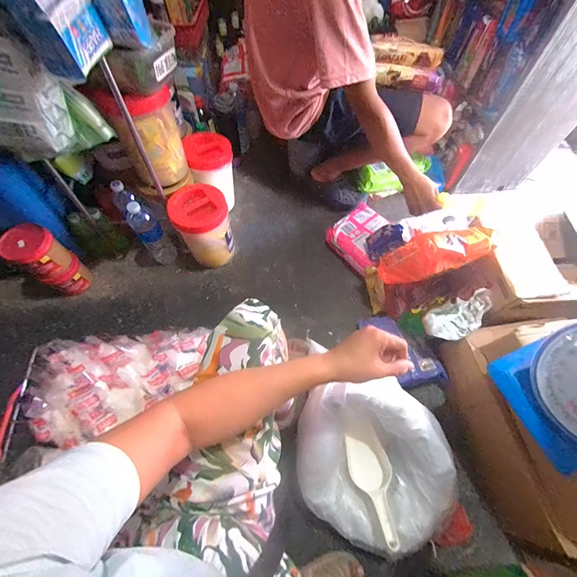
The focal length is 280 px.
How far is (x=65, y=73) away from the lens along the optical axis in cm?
51.3

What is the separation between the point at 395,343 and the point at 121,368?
59.6 centimetres

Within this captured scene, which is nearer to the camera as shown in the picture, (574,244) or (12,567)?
(12,567)

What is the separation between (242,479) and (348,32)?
83.3 cm

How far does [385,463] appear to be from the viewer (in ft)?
2.042

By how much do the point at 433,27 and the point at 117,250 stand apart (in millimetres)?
1419

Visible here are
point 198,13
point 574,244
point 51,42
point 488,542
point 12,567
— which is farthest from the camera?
point 198,13

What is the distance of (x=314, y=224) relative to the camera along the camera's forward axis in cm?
109.9

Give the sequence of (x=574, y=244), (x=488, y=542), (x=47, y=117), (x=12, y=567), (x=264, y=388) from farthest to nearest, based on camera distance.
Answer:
(x=574, y=244) → (x=488, y=542) → (x=47, y=117) → (x=264, y=388) → (x=12, y=567)

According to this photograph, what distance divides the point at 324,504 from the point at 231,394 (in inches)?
17.29

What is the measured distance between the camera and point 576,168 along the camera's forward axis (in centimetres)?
127.9

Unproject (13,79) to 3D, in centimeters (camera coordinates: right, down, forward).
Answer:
(-46.5, -35.4, 48.1)

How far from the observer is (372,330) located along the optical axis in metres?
0.375

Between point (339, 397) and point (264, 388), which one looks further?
point (339, 397)

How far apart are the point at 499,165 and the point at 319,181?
0.658m

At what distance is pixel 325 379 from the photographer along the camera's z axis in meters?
0.360

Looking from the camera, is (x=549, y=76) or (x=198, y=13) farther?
(x=198, y=13)

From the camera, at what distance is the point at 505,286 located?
26.89 inches

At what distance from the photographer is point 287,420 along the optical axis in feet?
2.479

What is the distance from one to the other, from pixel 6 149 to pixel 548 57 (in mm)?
1275

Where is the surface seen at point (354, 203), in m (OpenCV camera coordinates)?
(0.249, -0.323, 1.074)

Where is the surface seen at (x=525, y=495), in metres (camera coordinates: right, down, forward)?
(0.503, 0.438, 0.601)

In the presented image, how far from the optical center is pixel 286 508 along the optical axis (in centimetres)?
68.9
